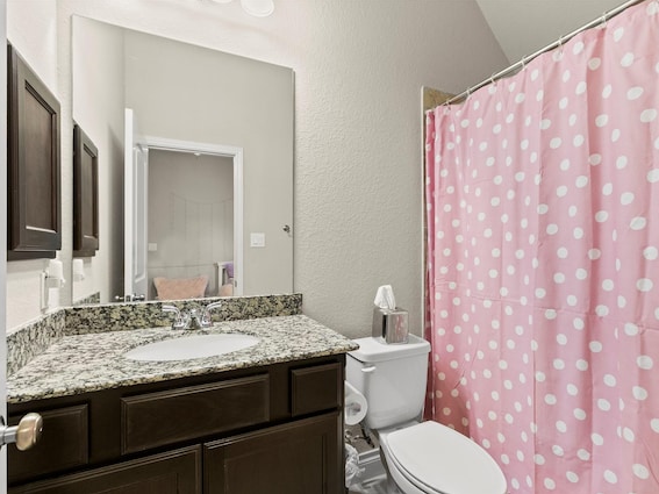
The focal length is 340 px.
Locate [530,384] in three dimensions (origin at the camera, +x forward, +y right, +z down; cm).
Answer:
(135, 82, 56)

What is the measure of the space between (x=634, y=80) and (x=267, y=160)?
137cm

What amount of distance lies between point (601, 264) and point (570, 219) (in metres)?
0.19

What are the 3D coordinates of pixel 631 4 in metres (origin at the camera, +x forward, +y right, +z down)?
(1.05, 0.97, -0.78)

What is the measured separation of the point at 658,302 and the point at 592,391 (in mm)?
401

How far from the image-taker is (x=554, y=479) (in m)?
1.27

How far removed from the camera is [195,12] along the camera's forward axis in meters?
1.46

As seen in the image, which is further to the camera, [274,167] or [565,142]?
[274,167]

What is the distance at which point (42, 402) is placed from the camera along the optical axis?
2.68 ft

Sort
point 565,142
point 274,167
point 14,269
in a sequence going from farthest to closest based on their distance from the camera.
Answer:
point 274,167 → point 565,142 → point 14,269

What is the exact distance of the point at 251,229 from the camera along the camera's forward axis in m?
1.56

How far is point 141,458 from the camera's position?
2.96 ft

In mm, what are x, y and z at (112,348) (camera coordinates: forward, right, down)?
(1141, -707, 330)

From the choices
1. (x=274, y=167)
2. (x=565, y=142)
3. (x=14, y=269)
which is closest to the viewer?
(x=14, y=269)

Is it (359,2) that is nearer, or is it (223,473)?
(223,473)

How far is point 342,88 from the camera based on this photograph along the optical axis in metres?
1.73

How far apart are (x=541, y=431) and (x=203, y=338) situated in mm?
1360

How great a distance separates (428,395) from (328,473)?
38.3 inches

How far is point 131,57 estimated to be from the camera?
1379 mm

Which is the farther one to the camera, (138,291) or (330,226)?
(330,226)

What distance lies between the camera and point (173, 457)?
3.04 feet

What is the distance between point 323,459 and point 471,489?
0.51 m

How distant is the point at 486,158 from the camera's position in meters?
1.56
